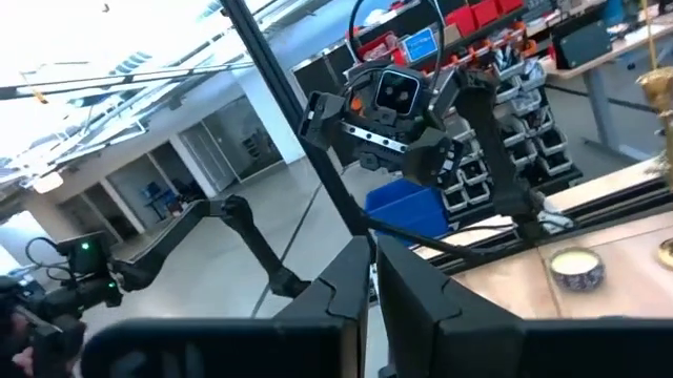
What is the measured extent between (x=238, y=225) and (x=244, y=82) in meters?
5.174

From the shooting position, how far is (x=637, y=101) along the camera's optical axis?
2910 millimetres

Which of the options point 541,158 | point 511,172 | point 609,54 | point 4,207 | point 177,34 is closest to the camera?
point 511,172

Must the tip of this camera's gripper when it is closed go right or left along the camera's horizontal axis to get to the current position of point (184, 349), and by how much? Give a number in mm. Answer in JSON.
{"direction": "left", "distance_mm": 27}

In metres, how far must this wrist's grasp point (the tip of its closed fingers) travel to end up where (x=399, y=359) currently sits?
0.036

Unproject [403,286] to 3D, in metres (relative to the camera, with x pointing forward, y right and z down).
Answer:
(0.075, 0.014, 0.021)

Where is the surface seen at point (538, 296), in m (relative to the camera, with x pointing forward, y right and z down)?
(0.662, 0.393, 0.205)

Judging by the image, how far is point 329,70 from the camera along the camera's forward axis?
4.871m

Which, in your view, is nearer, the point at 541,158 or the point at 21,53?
the point at 541,158

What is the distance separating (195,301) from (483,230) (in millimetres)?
3451

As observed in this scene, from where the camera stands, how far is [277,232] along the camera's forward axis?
4253 mm

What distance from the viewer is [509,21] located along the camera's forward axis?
204.0cm

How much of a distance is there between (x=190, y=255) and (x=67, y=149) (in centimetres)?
228.7

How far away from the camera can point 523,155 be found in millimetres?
2328

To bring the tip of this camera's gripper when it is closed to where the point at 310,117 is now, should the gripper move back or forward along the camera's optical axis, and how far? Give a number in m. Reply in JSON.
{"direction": "forward", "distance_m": 0.282}

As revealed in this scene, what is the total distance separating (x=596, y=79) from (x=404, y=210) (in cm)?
161.4

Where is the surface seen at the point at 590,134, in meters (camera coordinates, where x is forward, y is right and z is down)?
(2.845, 2.124, -0.481)

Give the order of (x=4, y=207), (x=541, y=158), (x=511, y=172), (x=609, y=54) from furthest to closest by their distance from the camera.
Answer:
(x=4, y=207)
(x=541, y=158)
(x=609, y=54)
(x=511, y=172)

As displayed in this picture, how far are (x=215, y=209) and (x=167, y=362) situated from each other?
819 millimetres

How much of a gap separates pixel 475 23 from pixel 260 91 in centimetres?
412.1

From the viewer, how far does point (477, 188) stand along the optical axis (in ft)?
7.961

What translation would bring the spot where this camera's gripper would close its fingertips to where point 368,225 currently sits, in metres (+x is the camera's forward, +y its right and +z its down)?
(0.708, 0.062, 0.061)

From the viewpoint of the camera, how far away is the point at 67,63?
3.407m

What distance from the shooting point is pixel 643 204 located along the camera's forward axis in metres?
0.721

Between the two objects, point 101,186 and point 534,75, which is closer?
point 534,75

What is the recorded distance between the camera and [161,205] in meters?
5.480

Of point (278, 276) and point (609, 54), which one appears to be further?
point (609, 54)
